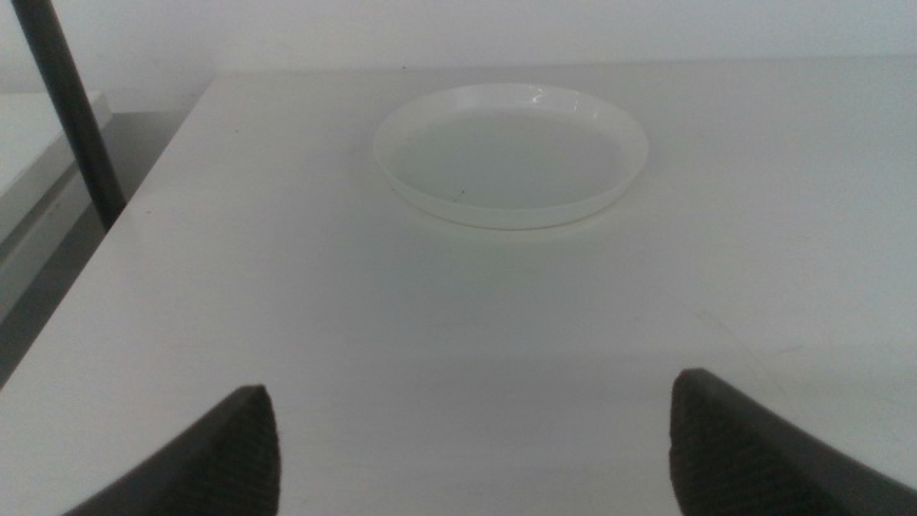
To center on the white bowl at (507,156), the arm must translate right.
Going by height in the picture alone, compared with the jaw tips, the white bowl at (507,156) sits higher.
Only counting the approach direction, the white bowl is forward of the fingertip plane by 0.354 m.
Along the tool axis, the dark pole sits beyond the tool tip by 0.296 m.
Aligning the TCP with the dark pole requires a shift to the left.
